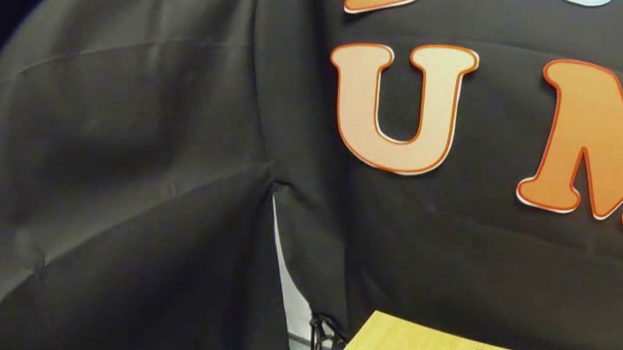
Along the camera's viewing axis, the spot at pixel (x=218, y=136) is 76cm out.
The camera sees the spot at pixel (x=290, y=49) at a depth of 78cm.
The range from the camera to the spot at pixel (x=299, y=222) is 93cm.
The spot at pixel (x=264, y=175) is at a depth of 88cm.
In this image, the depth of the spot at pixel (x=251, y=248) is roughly 88cm.
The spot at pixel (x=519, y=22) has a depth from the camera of 39cm.
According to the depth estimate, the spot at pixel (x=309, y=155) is 84cm from the camera.
